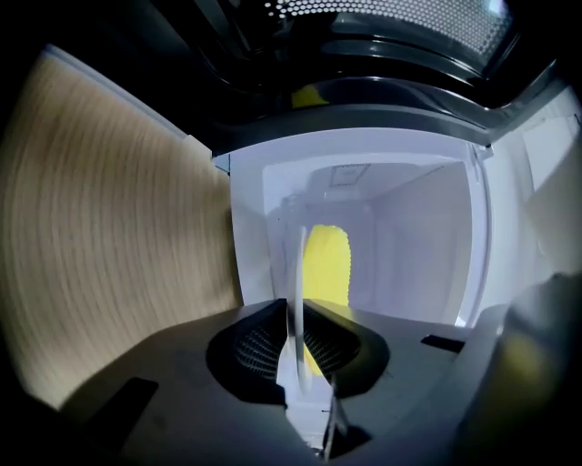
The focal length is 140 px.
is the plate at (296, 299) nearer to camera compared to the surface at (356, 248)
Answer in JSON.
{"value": true}
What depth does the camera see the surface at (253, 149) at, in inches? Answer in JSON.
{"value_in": 3.4}
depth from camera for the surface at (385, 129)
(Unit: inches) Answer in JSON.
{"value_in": 2.5}
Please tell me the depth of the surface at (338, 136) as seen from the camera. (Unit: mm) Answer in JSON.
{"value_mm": 73}
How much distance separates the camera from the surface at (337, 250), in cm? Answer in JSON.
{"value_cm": 12.7}
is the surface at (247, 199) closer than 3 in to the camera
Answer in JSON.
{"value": false}
